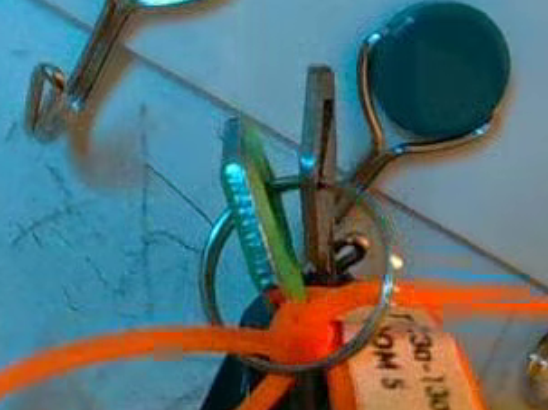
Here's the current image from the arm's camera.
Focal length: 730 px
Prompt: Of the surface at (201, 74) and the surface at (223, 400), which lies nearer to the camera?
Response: surface at (223, 400)

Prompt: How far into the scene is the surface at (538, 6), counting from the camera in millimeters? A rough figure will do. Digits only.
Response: 121

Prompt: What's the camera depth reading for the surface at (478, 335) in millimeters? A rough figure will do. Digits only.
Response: 130

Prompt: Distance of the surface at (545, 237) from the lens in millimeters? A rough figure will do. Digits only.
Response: 126

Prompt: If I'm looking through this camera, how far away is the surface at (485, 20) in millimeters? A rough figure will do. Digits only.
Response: 118

